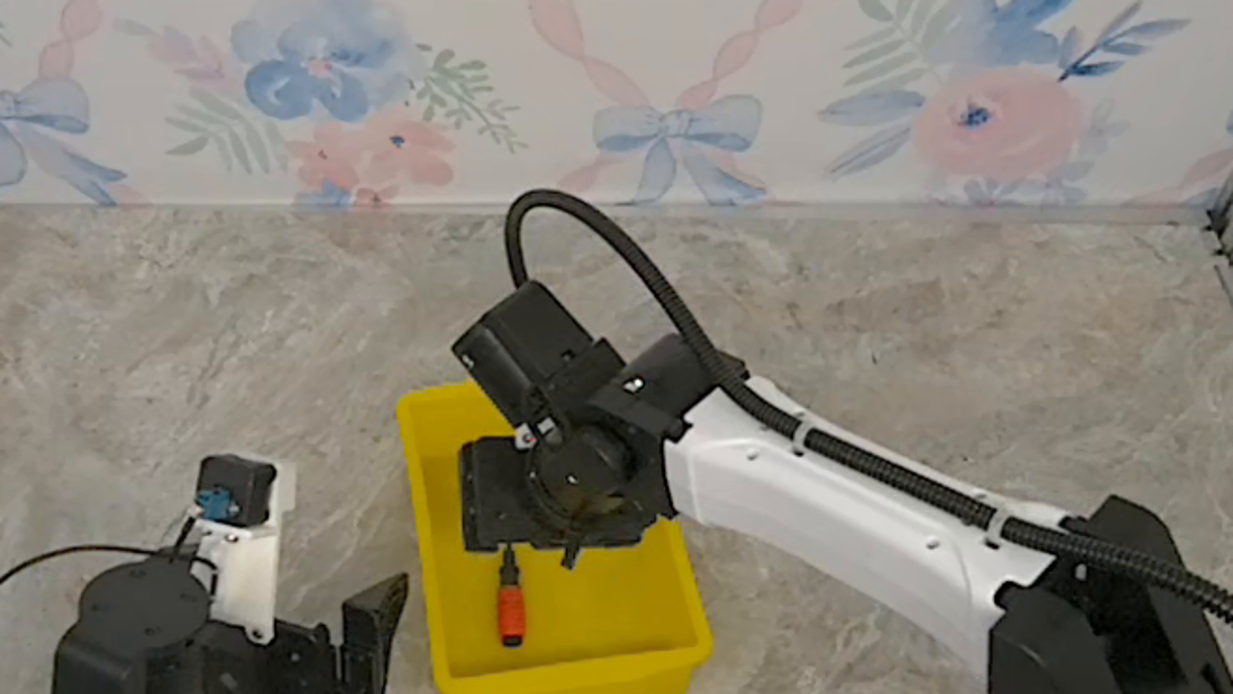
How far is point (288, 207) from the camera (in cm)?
124.3
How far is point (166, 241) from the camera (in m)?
1.207
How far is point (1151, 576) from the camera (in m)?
0.550
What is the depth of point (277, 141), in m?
1.205
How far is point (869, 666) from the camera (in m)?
0.960
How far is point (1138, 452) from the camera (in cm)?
107.1
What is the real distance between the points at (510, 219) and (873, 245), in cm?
51.9
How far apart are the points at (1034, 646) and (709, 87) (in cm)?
72.4
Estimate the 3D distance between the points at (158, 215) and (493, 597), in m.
0.477
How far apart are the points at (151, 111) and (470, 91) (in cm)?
27.0
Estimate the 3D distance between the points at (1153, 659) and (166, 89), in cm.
87.0
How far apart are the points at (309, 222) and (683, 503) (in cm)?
63.7
